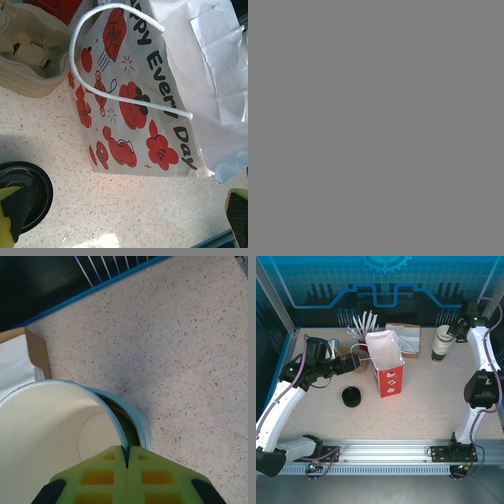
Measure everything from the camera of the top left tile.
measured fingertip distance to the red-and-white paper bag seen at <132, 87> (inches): 5.8
